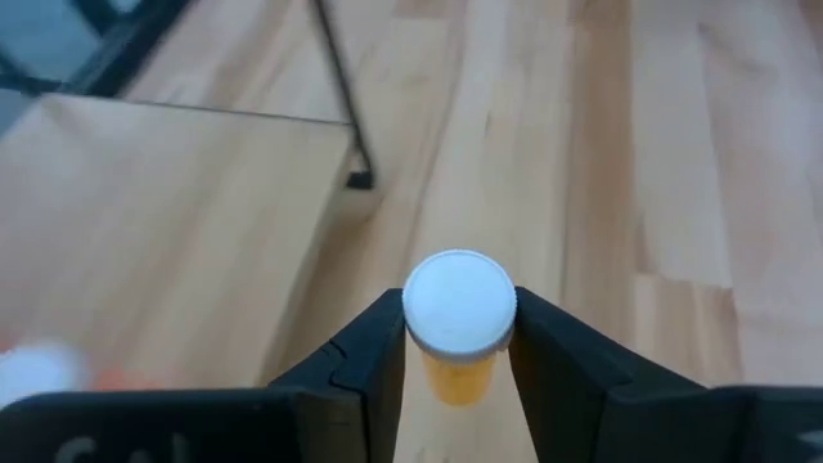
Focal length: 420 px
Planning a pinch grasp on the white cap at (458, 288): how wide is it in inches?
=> 1.0 in
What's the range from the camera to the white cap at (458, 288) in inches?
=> 3.7 in
